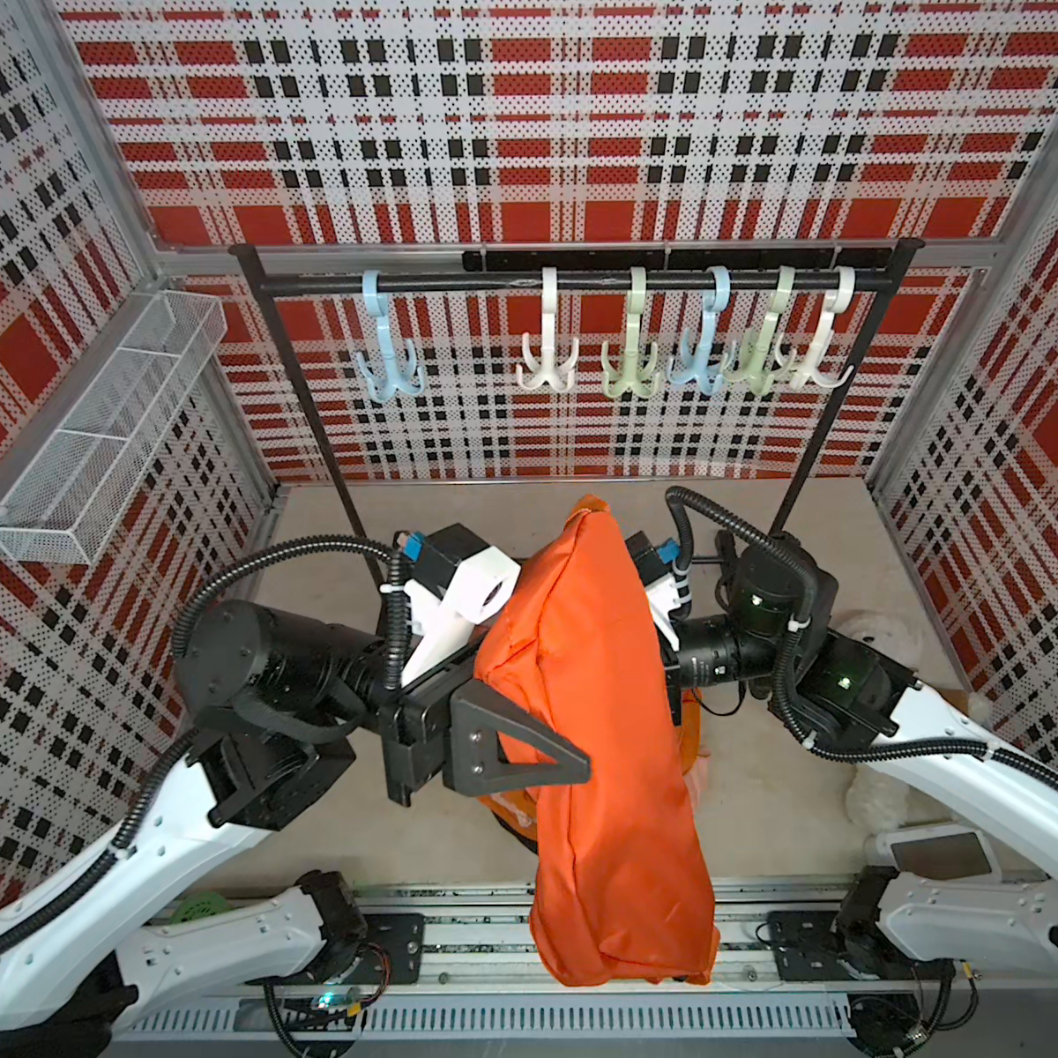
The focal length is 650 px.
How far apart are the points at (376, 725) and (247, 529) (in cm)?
98.2
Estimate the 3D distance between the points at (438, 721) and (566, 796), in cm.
7.9
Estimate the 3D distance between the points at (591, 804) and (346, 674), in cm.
16.4
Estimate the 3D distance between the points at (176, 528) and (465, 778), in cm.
83.5
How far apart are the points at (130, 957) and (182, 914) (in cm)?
28.5
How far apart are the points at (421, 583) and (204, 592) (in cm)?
11.7
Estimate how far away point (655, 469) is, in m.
1.285
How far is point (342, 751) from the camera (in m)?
0.418
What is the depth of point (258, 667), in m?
0.332
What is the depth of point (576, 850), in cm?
33.7
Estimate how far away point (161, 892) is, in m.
0.407
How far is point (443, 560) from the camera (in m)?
0.329
